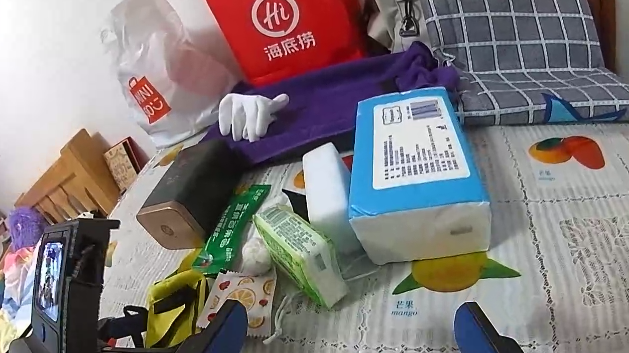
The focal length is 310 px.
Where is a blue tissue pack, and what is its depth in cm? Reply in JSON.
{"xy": [418, 201], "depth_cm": 18.2}
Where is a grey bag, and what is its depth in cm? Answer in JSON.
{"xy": [393, 15], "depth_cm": 41.7}
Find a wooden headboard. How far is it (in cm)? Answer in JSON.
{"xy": [89, 192], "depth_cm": 82.0}
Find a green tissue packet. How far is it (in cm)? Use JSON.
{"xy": [218, 253], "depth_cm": 28.5}
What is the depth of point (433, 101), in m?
0.252
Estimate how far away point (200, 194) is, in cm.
29.9
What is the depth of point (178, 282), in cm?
24.5
